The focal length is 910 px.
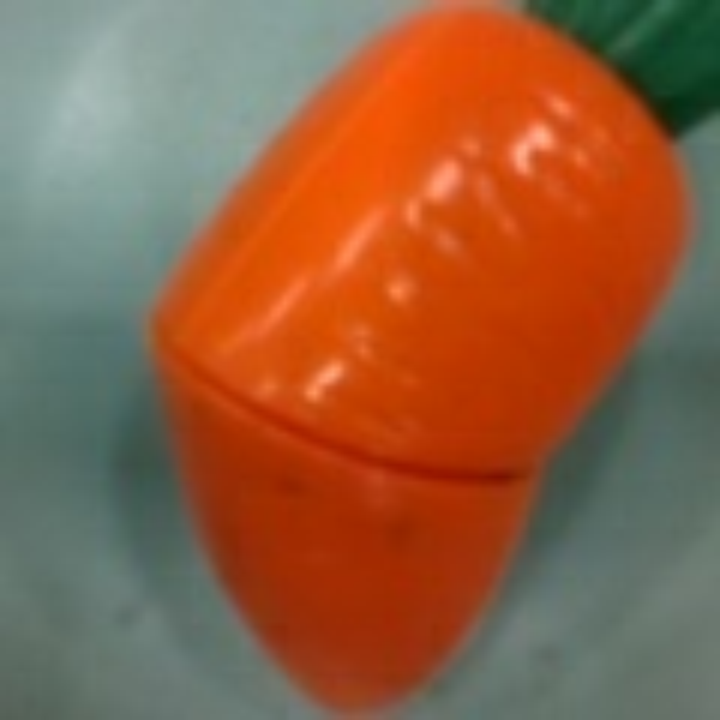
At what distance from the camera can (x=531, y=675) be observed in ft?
0.335

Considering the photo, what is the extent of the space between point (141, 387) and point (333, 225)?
4.3 cm

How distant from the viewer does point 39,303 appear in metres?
0.094

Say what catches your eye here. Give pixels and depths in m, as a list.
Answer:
- pale bowl floor (93, 183): 0.093 m
- carrot (411, 363): 0.062 m

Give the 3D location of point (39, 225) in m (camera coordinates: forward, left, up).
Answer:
(0.093, 0.035, 0.017)

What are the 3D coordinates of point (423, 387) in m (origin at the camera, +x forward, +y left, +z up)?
(0.062, -0.002, 0.000)

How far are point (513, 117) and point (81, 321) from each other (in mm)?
53

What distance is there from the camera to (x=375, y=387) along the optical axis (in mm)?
62

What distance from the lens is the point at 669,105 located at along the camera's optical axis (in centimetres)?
7.1

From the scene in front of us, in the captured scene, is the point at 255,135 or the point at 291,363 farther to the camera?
the point at 255,135

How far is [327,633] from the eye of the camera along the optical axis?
0.077 metres

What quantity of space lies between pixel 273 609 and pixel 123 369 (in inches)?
1.33

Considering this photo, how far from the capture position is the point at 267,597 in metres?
0.076

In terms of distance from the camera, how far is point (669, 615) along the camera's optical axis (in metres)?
0.100

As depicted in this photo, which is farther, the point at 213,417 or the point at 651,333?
the point at 651,333

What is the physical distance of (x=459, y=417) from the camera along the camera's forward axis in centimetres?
6.4

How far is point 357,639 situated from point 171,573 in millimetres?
31
